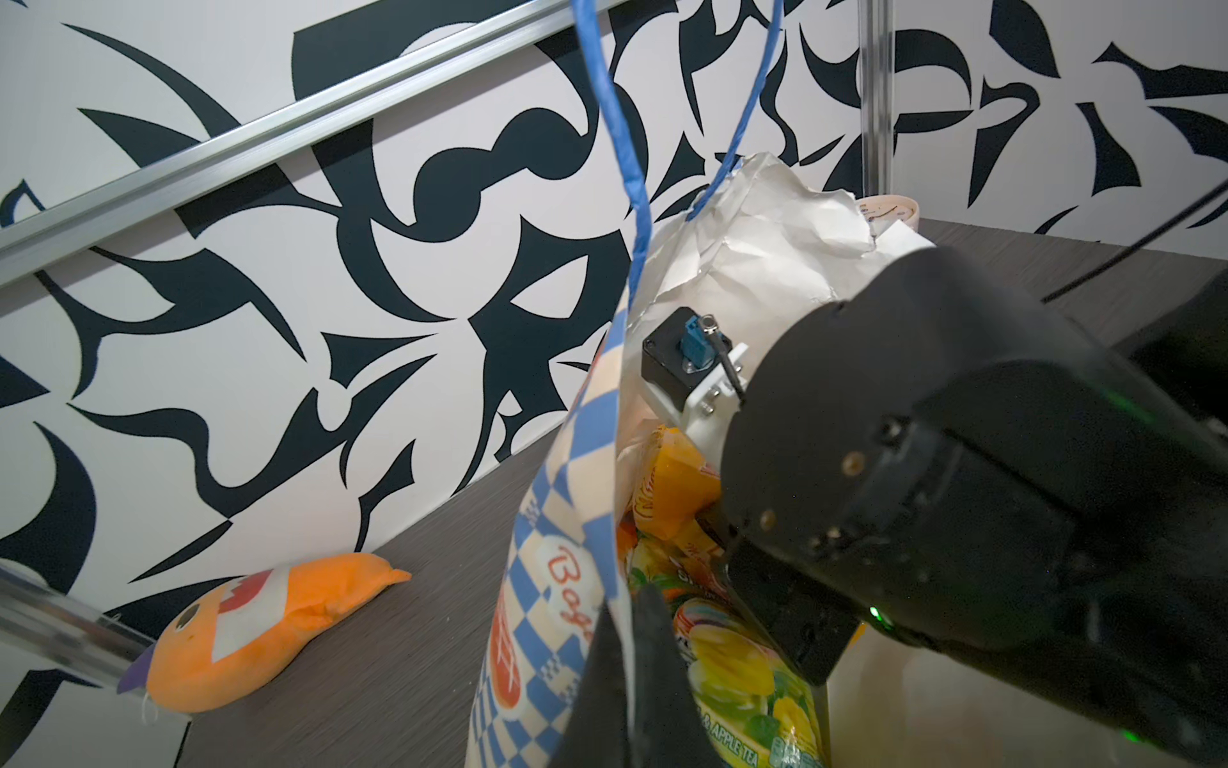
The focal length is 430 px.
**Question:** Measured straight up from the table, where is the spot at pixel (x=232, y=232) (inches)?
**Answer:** roughly 13.6 in

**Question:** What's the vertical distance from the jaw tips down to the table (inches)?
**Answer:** roughly 10.7 in

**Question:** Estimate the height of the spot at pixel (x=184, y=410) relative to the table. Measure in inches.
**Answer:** roughly 9.2 in

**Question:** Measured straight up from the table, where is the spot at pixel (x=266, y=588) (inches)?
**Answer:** roughly 3.1 in

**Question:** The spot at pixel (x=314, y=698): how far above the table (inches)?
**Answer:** roughly 0.0 in

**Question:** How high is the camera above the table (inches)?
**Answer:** roughly 14.3 in

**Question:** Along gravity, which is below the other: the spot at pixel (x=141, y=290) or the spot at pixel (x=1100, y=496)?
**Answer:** the spot at pixel (x=1100, y=496)

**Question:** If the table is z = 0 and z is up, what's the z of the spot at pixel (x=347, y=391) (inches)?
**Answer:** roughly 6.6 in

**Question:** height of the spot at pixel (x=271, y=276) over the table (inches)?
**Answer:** roughly 11.9 in

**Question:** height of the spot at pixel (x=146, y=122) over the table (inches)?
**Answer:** roughly 17.1 in

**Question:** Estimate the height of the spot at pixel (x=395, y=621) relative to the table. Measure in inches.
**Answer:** roughly 0.0 in

